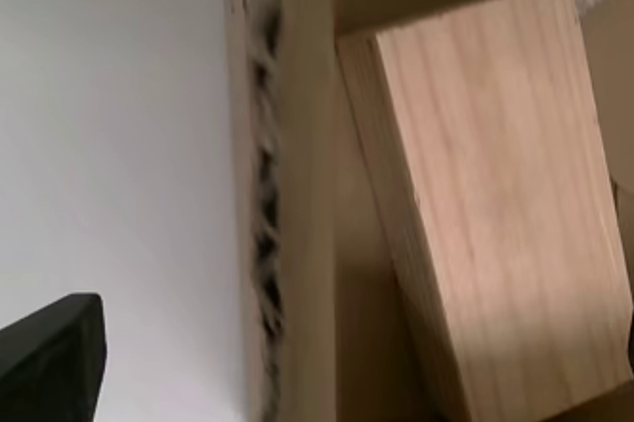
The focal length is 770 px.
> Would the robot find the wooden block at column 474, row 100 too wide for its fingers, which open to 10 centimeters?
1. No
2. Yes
1. No
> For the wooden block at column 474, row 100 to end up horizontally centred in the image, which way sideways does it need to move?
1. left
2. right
1. left
